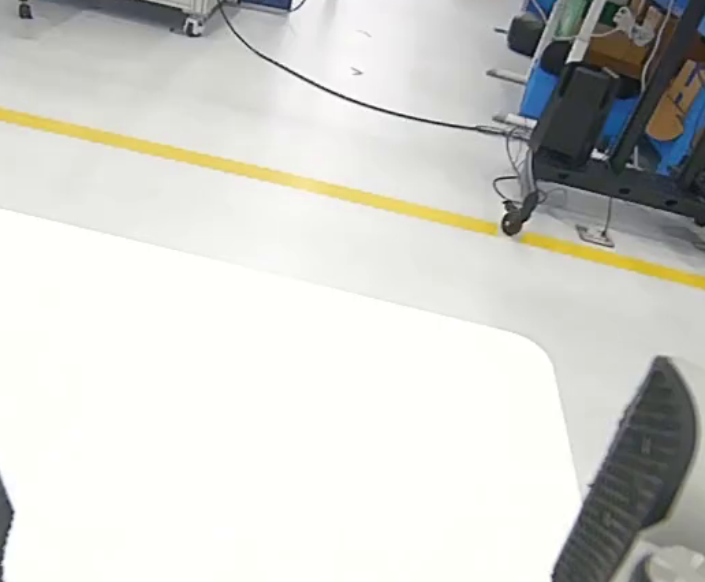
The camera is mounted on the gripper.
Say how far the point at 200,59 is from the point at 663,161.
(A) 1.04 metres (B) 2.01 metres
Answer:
B
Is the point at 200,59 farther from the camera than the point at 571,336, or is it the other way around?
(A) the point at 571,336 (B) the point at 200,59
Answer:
B
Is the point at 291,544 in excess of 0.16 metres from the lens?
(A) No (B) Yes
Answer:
B
